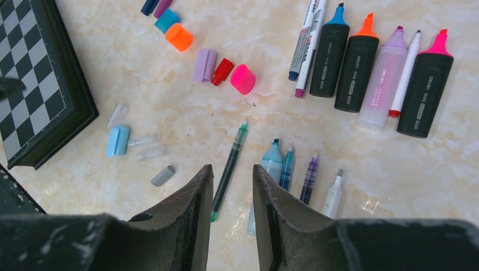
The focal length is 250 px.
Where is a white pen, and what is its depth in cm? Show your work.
Location: (413, 48)
Endpoints: (393, 117), (419, 30)
Apparent size = sqrt((419 - 393)**2 + (117 - 30)**2) = 91 px
True size ~ 8.7 cm
Distance from the camera = focal length * true size / apparent size = 250 * 8.7 / 91 = 23.9 cm
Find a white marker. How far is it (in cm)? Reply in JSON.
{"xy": [312, 45], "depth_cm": 25.9}
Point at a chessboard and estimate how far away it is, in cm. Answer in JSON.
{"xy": [47, 112], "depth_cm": 35.6}
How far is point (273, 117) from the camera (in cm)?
27.3
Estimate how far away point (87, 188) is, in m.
0.357
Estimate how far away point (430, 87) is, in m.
0.212
